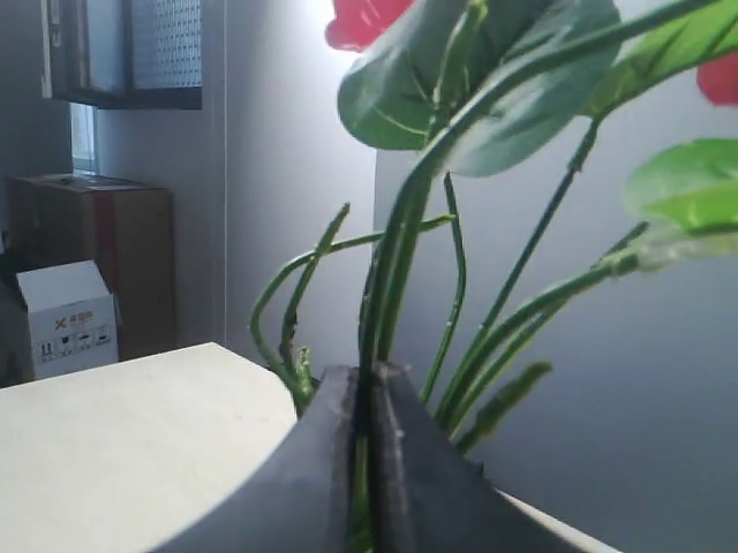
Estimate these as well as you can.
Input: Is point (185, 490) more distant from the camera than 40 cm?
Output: Yes.
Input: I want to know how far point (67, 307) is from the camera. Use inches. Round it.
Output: Estimated at 64 in.
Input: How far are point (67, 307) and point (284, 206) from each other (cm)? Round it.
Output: About 74 cm apart.
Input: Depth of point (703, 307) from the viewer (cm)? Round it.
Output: I'd say 68 cm.
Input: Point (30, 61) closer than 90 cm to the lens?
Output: No.
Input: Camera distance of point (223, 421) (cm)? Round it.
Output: 70 cm from the camera.
